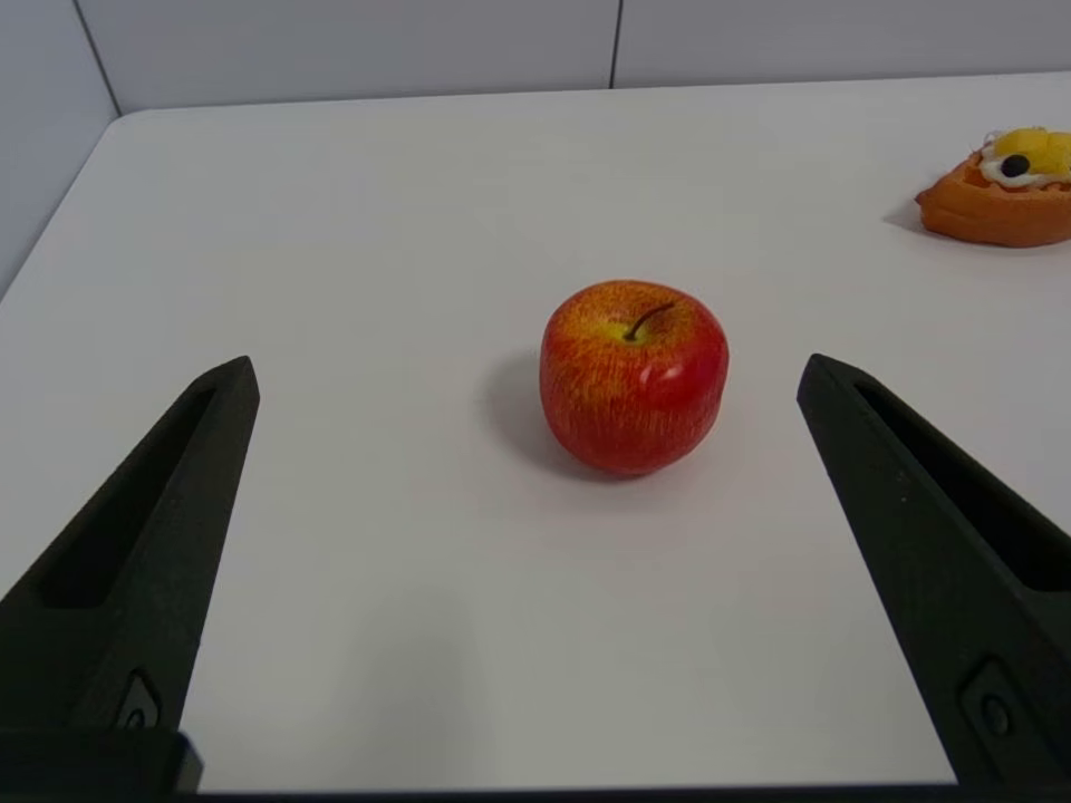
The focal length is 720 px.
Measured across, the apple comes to seven centimetres.
